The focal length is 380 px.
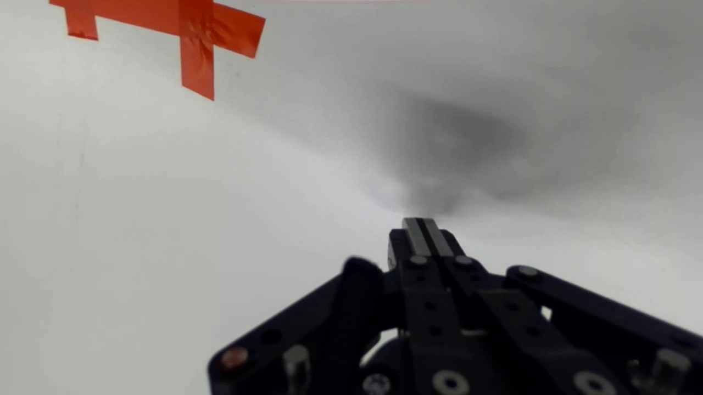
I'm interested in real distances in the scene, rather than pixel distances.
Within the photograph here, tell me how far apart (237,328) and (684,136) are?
0.263 m

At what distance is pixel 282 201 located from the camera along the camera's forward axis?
0.207 metres

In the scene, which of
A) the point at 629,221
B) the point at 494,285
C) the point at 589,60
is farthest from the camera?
the point at 629,221

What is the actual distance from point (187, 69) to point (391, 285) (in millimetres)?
149

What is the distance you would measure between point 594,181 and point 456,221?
0.060 m

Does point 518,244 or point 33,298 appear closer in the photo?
point 518,244

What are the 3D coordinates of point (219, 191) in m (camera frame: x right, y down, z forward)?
(-0.073, -0.003, 0.216)

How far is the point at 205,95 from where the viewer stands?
193 millimetres

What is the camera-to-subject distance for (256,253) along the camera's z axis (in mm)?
228

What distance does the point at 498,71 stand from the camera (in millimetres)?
152

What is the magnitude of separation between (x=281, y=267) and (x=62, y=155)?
157 mm

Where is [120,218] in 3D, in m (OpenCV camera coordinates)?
(-0.148, 0.014, 0.247)

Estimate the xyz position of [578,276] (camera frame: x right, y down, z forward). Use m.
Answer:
(0.111, 0.038, 0.180)

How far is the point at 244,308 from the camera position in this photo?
25.1 cm

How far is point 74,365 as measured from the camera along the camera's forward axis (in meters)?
0.344

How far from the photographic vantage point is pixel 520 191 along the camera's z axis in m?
0.170

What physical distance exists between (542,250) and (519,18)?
10.4cm

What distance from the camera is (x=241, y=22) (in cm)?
17.2

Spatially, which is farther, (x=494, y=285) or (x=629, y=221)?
(x=629, y=221)

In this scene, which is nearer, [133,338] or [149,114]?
[149,114]

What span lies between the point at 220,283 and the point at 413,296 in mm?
182

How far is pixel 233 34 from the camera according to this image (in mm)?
175

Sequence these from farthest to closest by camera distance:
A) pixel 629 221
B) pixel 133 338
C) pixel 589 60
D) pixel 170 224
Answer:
pixel 133 338 → pixel 170 224 → pixel 629 221 → pixel 589 60
